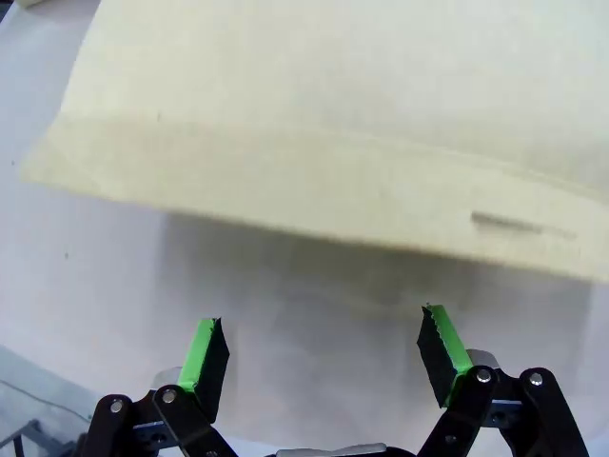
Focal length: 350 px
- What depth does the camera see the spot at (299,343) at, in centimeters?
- 16.4cm
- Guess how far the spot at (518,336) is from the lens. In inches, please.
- 6.3in
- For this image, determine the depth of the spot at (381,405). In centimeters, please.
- 16.0cm
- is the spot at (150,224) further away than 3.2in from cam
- Yes
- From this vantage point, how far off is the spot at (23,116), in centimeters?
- 18.6cm
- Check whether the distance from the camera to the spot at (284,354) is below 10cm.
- No
